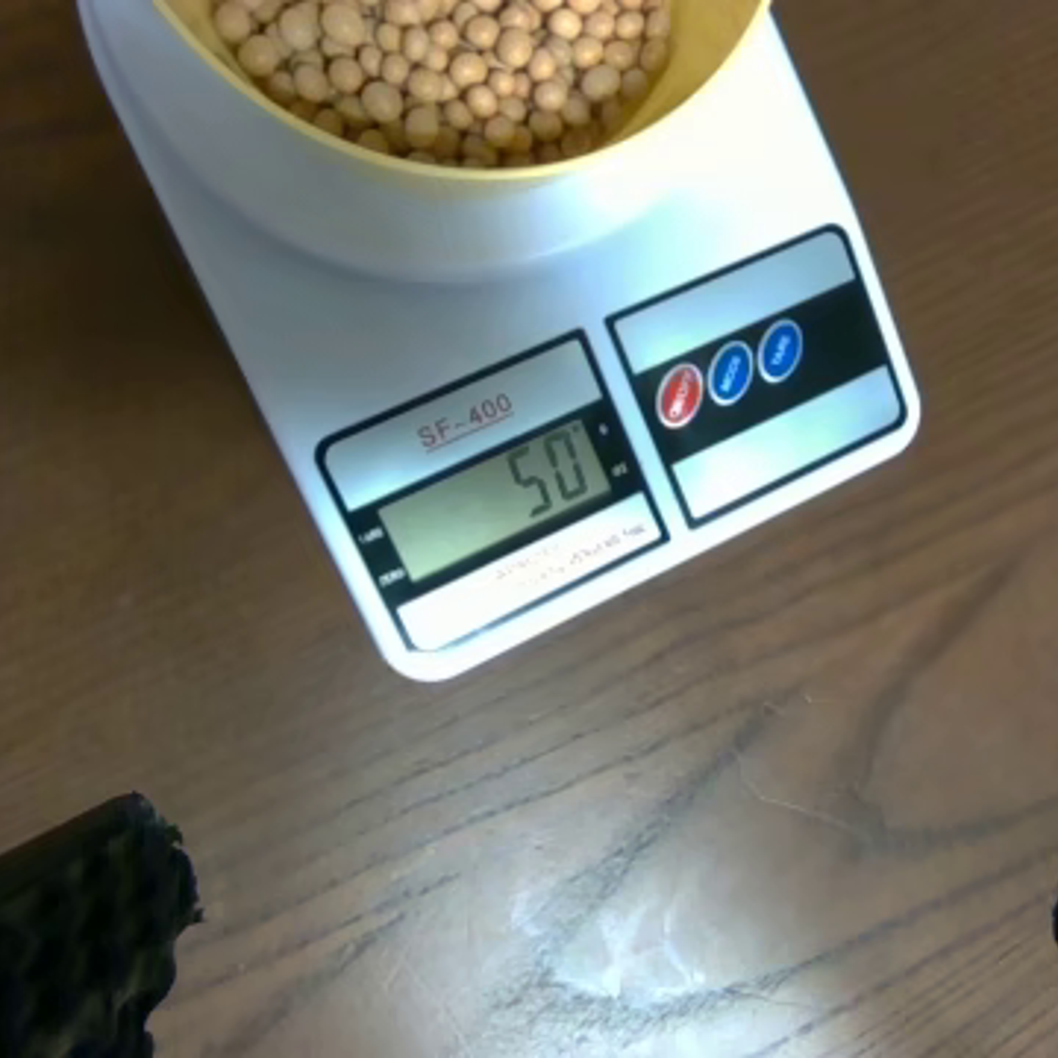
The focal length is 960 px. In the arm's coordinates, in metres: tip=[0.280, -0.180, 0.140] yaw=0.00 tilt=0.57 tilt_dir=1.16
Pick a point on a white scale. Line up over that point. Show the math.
White scale: at (548, 424)
Spot straight below the gripper: (479, 699)
Gap right in the image ≈ 0.012 m
Gap up in the image ≈ 0.066 m
Image right, in the arm's axes = (cos(yaw), sin(yaw)) = (cos(0.00), sin(0.00)) = (1.000, 0.000)
Image up, in the arm's axes = (-sin(yaw), cos(yaw)) = (0.000, 1.000)
Move = gap right · image right + gap up · image up = 0.012 · (1.000, 0.000) + 0.066 · (0.000, 1.000) = (0.012, 0.066) m
New position = tip + move = (0.280, -0.180) + (0.012, 0.066) = (0.292, -0.114) m
Length of the move = √(0.012² + 0.066²) = 0.067 m
Already lined up (within 0.02 m)? 0.067 ≥ 0.02, so no
